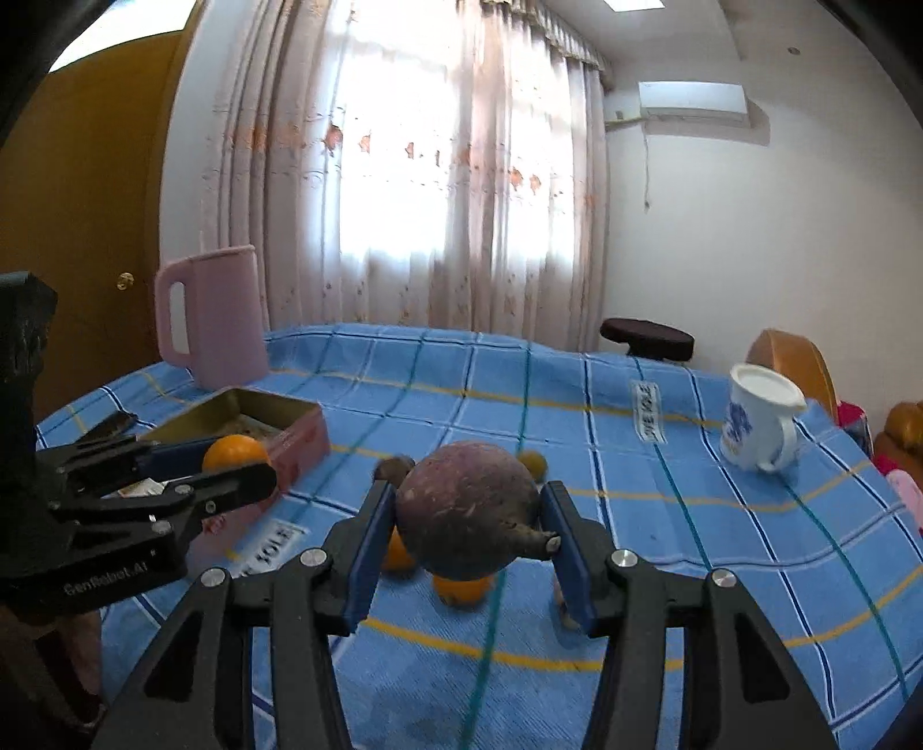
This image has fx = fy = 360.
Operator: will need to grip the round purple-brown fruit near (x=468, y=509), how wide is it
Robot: 4.7 cm
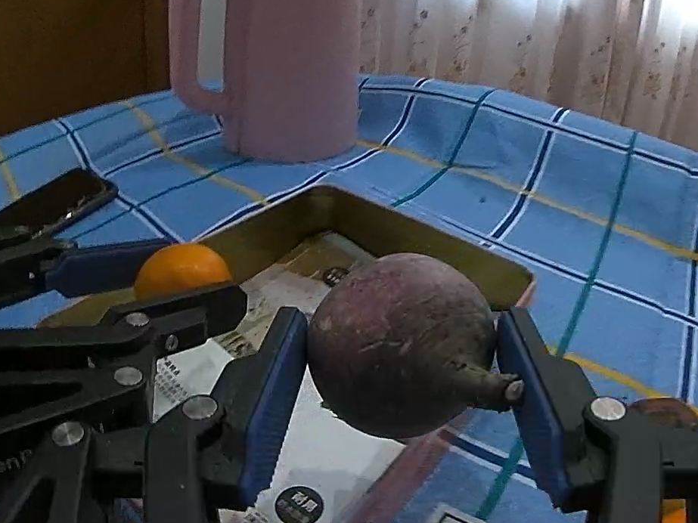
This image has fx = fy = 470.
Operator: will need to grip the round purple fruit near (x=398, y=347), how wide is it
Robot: 4.9 cm
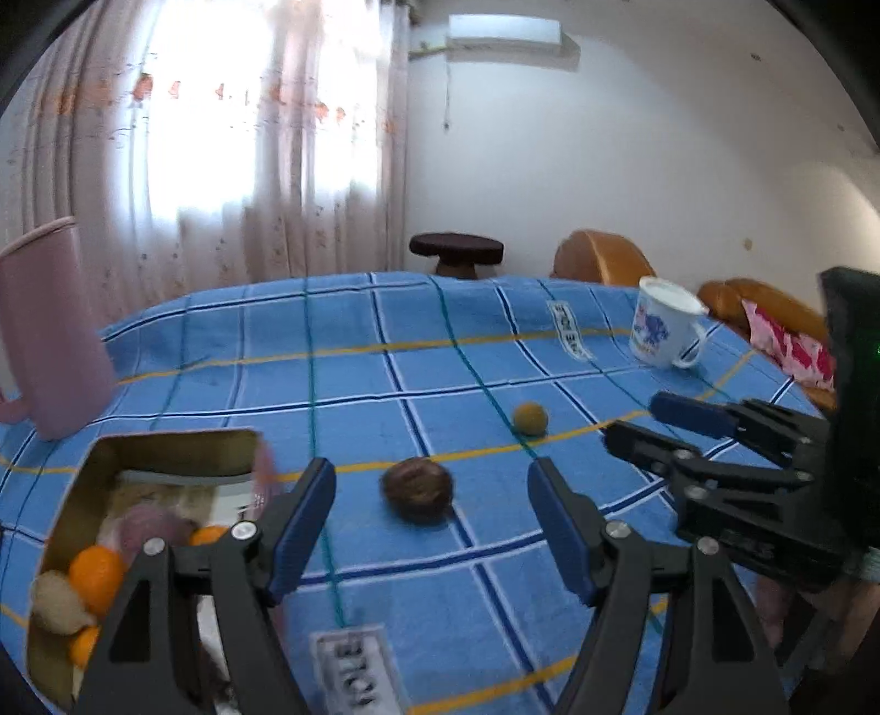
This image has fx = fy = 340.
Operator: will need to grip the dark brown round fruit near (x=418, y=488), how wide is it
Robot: 4.1 cm
